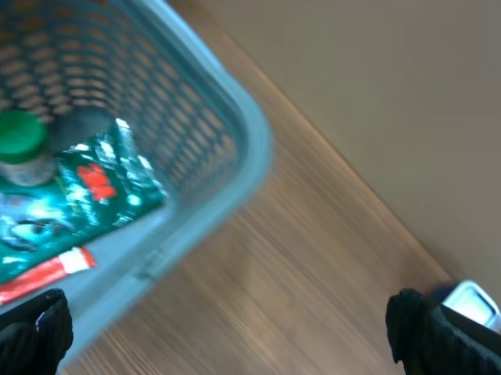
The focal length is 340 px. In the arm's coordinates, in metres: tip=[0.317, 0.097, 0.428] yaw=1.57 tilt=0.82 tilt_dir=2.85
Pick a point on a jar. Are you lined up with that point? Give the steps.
Jar: pixel (15, 131)
Going straight down, the gripper lands at: (144, 301)
Gap right in the image ≈ -0.172 m
Gap up in the image ≈ 0.187 m
Image right, in the arm's axes = (cos(yaw), sin(yaw)) = (cos(1.57), sin(1.57)) = (0.001, 1.000)
Image up, in the arm's axes = (-sin(yaw), cos(yaw)) = (-1.000, 0.001)
Move = gap right * image right + gap up * image up = -0.172 * (0.001, 1.000) + 0.187 * (-1.000, 0.001) = (-0.187, -0.172) m
Goal = tip + move = (0.317, 0.097) + (-0.187, -0.172) = (0.130, -0.075) m
Length of the move = sqrt((-0.187)^2 + (-0.172)^2) = 0.254 m
Lined up (within 0.02 m)? 0.254 >= 0.02, so no
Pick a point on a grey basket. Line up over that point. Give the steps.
Grey basket: pixel (84, 61)
Going straight down, the gripper lands at: (144, 301)
Gap right in the image ≈ -0.109 m
Gap up in the image ≈ 0.286 m
Image right, in the arm's axes = (cos(yaw), sin(yaw)) = (cos(1.57), sin(1.57)) = (0.001, 1.000)
Image up, in the arm's axes = (-sin(yaw), cos(yaw)) = (-1.000, 0.001)
Move = gap right * image right + gap up * image up = -0.109 * (0.001, 1.000) + 0.286 * (-1.000, 0.001) = (-0.286, -0.109) m
Goal = tip + move = (0.317, 0.097) + (-0.286, -0.109) = (0.031, -0.012) m
Length of the move = sqrt((-0.286)^2 + (-0.109)^2) = 0.306 m
Lined up to begin with (within 0.02 m)? 0.306 >= 0.02, so no
